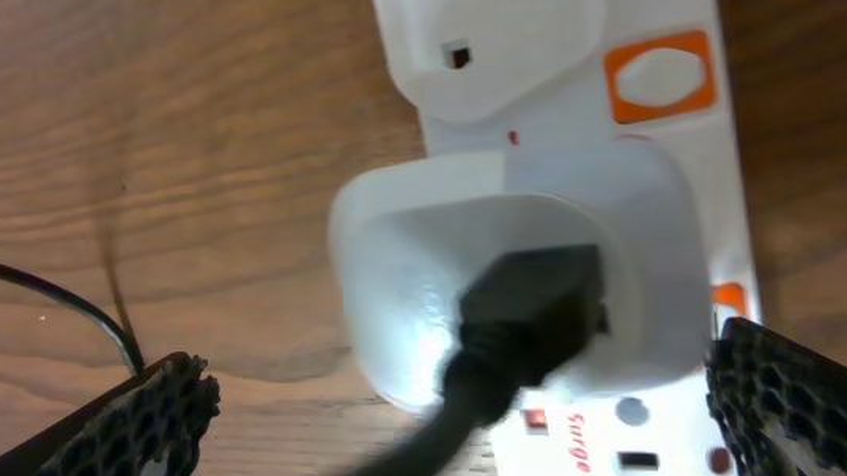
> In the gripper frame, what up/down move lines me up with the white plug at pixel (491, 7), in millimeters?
62mm up
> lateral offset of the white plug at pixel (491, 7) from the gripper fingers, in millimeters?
11mm to the right
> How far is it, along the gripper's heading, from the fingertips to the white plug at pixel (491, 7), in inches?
1.7in
